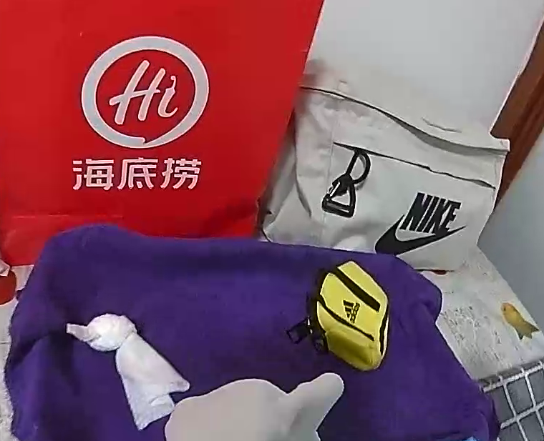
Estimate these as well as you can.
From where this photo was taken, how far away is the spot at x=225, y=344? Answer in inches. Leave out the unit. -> 12.7
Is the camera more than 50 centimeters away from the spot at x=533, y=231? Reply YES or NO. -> YES
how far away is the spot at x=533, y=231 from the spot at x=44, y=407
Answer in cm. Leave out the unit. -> 75.8
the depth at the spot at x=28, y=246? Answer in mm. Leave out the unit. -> 320
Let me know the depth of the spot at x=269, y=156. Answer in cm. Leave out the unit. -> 35.4
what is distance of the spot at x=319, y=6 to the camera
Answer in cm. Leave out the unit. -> 28.9
